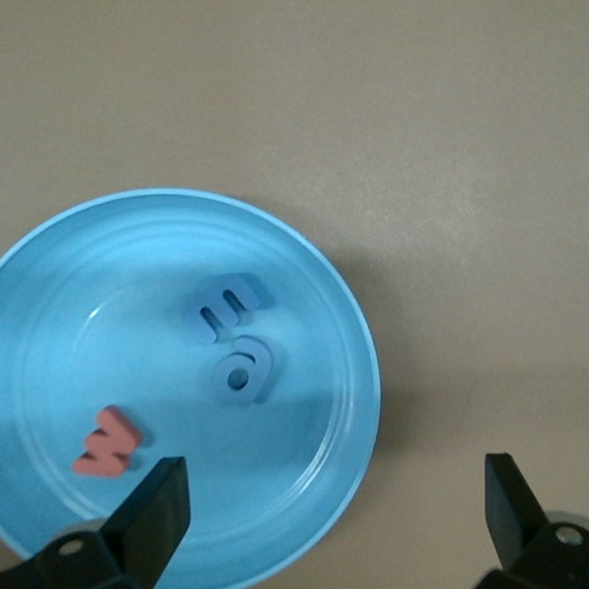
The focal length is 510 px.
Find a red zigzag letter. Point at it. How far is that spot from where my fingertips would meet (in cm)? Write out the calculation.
Where the fingertips would meet: pixel (337, 462), depth ≈ 16.4 cm
Red zigzag letter: pixel (107, 441), depth ≈ 24.7 cm
Forward = object depth − fingertip depth = 24.7 − 16.4 = 8.3 cm
Right of the fingertips ≈ -12.0 cm
Down from the fingertips ≈ 2.1 cm
Total distance = √(forward² + right² + down²) = √(8.3² + (-12.0)² + 2.1²) = 14.7 cm
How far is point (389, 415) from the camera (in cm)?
27.0
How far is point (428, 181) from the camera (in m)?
0.266
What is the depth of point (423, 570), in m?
0.275
